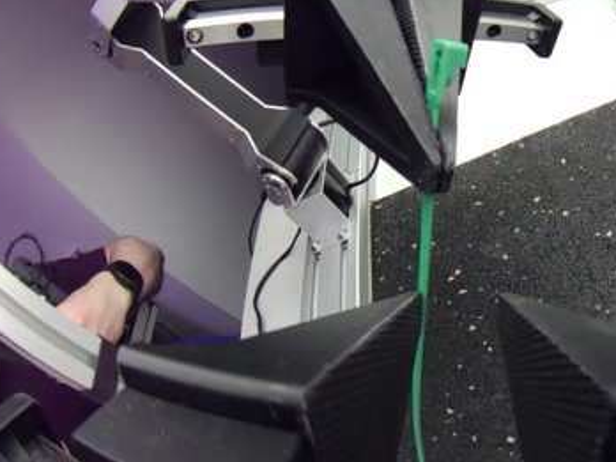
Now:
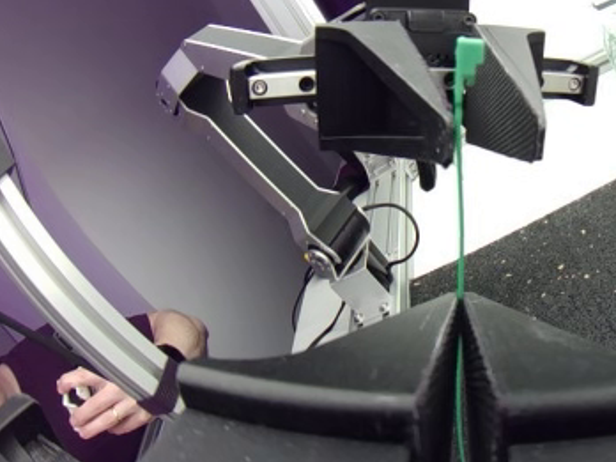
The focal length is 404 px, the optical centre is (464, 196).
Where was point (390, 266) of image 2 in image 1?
[349, 188]
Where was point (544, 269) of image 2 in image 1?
[518, 201]
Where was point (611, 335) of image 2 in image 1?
[590, 285]
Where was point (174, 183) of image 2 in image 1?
[133, 97]
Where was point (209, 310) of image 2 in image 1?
[171, 227]
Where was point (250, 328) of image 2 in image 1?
[206, 244]
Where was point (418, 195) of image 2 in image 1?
hidden
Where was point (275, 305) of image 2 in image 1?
[237, 215]
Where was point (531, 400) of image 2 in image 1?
on the gripper
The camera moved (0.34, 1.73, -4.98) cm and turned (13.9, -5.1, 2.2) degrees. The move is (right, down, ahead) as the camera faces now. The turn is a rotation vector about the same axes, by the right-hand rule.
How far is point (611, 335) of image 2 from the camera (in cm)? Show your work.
Match in image 1: (590, 285)
Lens distortion: too large to triangulate
Depth ≈ 33.2 cm
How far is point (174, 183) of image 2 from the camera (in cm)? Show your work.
Match in image 1: (133, 97)
Lens distortion: too large to triangulate
Depth ≈ 148.6 cm
